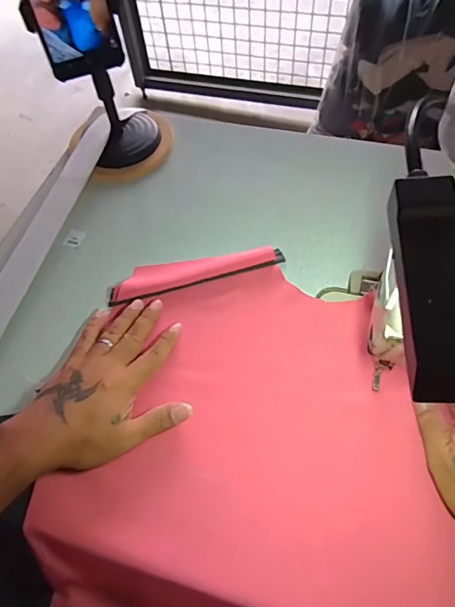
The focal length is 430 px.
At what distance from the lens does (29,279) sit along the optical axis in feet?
1.58

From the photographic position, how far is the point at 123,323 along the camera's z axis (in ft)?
1.44

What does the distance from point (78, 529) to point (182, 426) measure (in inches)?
4.61

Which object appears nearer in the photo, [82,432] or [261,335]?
[82,432]

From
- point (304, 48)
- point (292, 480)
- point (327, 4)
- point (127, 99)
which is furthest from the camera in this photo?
point (127, 99)

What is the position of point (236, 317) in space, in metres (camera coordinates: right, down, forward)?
(0.010, 0.015, 0.460)

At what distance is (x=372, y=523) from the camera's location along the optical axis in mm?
377

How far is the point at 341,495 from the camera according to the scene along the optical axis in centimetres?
39.4

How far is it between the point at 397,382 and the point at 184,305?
22.3cm

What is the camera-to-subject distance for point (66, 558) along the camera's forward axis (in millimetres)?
364

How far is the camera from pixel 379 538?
0.37 m

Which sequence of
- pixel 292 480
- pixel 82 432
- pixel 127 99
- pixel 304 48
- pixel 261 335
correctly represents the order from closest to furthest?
pixel 82 432 → pixel 292 480 → pixel 261 335 → pixel 304 48 → pixel 127 99

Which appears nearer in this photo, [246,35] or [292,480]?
[292,480]

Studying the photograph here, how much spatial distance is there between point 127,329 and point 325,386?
20.2 cm

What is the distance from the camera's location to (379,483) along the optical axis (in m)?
0.39

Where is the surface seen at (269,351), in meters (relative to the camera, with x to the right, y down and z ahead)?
(0.042, 0.048, 0.439)

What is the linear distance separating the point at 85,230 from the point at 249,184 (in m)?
0.22

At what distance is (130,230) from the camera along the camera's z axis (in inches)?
21.60

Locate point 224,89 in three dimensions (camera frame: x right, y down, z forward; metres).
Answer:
(-0.016, -0.926, 1.825)

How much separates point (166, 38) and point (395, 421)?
180.1 centimetres

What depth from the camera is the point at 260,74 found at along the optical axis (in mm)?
1708

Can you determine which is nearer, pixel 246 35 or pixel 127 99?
pixel 246 35

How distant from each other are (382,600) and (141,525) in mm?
204
